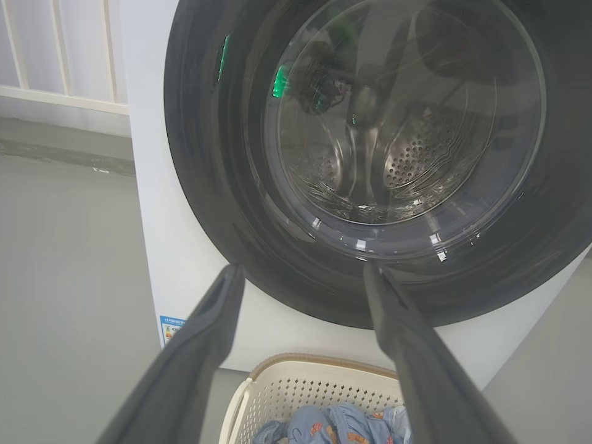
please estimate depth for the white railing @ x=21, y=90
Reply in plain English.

The white railing @ x=21, y=90 sits 129 centimetres from the camera.

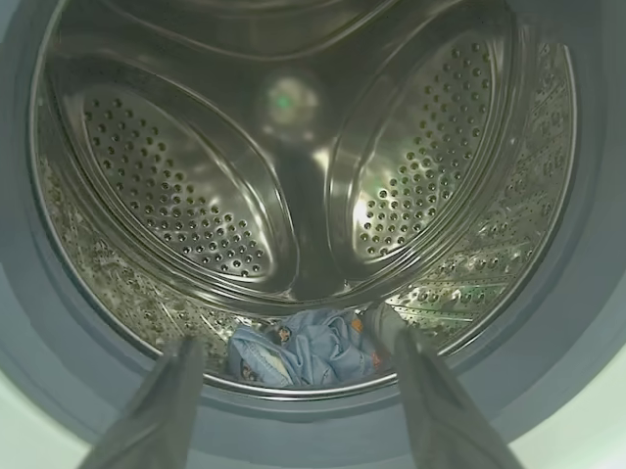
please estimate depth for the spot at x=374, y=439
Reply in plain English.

The spot at x=374, y=439 sits 28 centimetres from the camera.

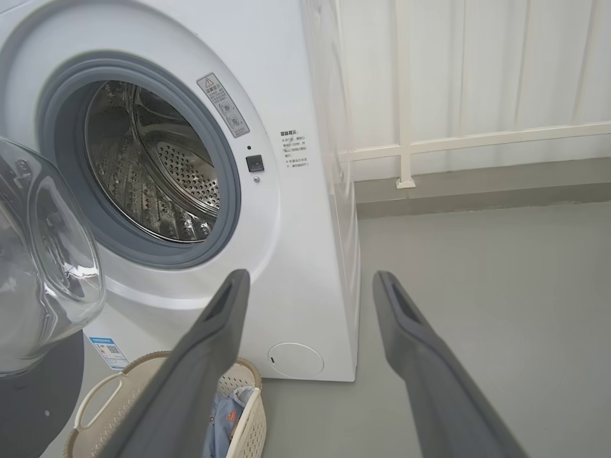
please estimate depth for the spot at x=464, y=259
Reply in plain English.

The spot at x=464, y=259 sits 95 centimetres from the camera.

